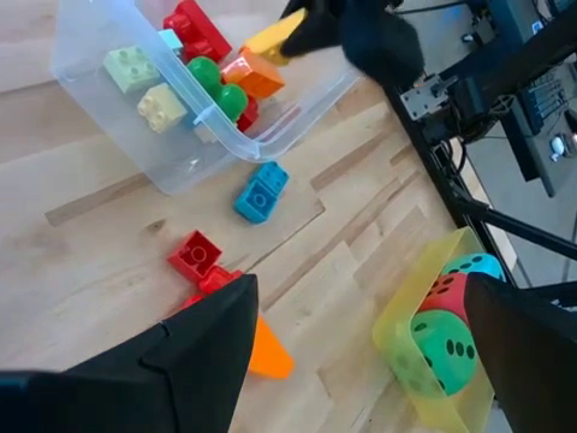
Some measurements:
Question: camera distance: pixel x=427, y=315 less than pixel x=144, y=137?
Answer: Nope

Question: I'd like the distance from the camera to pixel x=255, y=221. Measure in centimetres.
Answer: Estimated at 41.2 centimeters.

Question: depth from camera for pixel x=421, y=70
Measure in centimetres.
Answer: Roughly 26.9 centimeters from the viewpoint.

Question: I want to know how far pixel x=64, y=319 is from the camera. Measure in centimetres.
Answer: It's roughly 29.7 centimeters from the lens.

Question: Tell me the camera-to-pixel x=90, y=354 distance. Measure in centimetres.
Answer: 30.1 centimeters, roughly.

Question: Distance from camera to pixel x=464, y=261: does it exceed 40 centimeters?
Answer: Yep

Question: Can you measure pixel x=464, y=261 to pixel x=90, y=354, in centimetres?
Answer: The distance is about 50.4 centimeters.

